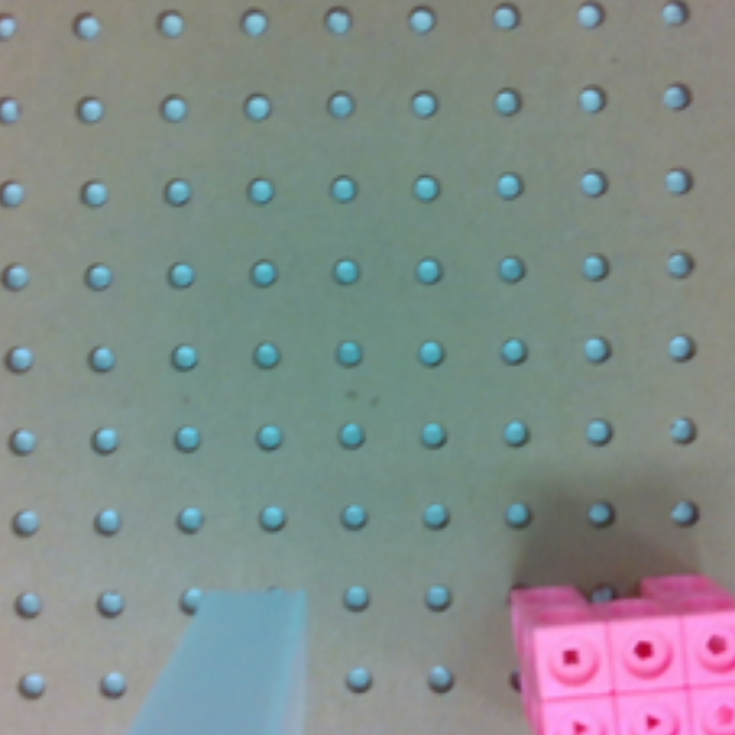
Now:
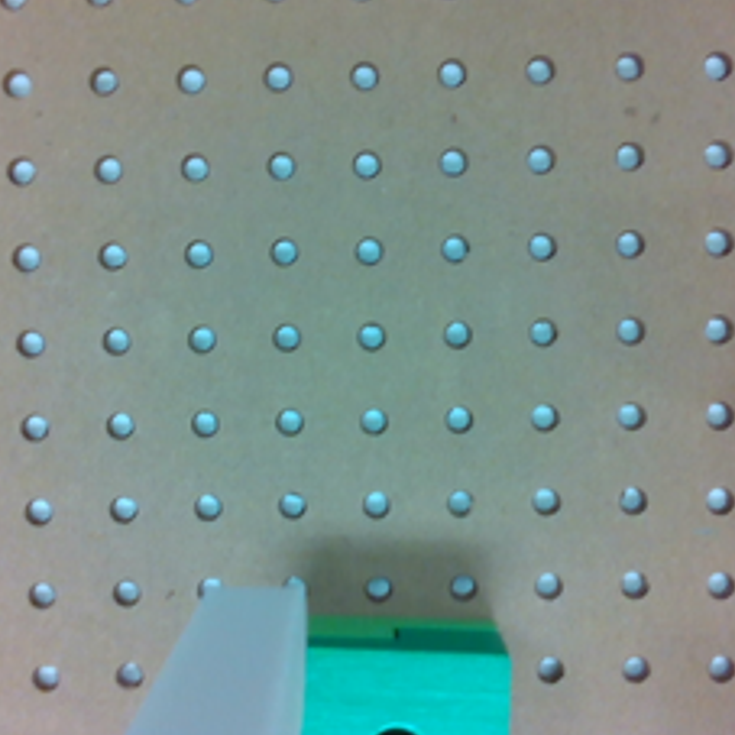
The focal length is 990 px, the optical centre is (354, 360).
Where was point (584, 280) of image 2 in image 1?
[311, 550]
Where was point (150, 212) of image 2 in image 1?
out of view
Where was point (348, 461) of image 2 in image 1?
[87, 724]
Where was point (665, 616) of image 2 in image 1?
out of view
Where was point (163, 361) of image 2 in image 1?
out of view
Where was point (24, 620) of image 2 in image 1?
out of view
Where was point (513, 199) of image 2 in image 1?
[243, 474]
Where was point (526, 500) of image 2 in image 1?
out of view
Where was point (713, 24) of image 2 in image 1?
[427, 315]
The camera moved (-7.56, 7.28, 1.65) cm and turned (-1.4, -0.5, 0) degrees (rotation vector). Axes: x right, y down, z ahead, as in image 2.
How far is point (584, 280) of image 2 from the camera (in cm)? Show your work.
Match in image 1: (311, 550)
Lens distortion: small
Corrected for the turn = (311, 550) rotated by (1.4, 0.5, 0) degrees = (320, 525)
Disparity in x = 320 - 584 = -264 px
Pixels from centre = 320 - 354 = -34 px
Depth = (focal length * move right - pixels from centre * move ahead) / disparity = (990 * (-7.56) - (-34) * 1.65) / (-264) = (-7484.4 - (-56.1)) / (-264) = -7428.3 / (-264) = 28.1 cm
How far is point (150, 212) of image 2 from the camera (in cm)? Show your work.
Match in image 1: out of view, so can't triangulate
Estimated depth ~ 28.3 cm
